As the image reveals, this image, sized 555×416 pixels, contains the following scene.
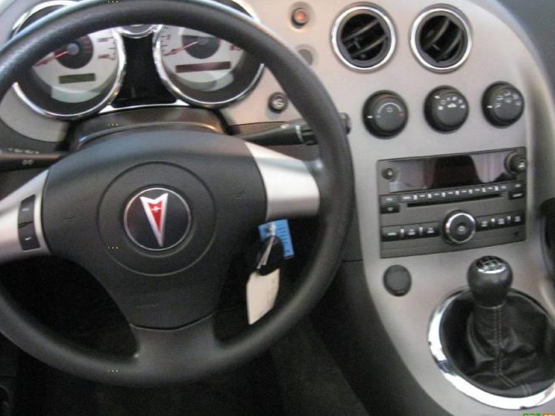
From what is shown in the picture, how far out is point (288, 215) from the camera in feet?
2.59

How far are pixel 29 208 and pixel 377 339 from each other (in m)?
0.57

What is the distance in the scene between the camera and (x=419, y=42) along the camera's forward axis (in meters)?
1.01

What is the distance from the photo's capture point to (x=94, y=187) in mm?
739

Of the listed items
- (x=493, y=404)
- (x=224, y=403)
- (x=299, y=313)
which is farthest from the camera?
(x=224, y=403)

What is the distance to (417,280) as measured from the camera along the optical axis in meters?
1.02

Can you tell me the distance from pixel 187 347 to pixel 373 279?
1.18 feet

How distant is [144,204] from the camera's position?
734mm

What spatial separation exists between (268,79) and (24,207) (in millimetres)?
407

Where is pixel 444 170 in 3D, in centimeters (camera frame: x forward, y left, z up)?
(102, -28, 6)

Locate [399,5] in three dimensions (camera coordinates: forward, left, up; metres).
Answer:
(0.99, -0.20, 0.32)

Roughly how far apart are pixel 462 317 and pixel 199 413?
661 millimetres

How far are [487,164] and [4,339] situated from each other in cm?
87

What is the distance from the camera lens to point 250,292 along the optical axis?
83 centimetres

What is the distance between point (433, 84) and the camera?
3.31 ft

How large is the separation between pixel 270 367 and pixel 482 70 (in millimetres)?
821

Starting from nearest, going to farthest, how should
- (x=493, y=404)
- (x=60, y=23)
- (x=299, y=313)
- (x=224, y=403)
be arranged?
1. (x=60, y=23)
2. (x=299, y=313)
3. (x=493, y=404)
4. (x=224, y=403)

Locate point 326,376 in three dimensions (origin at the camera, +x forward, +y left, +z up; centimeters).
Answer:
(144, -11, -39)

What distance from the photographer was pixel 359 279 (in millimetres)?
1013

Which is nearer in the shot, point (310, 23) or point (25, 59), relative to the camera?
point (25, 59)

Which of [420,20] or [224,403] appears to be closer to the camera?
[420,20]

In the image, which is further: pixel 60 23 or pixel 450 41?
pixel 450 41

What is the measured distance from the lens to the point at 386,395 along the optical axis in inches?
39.4
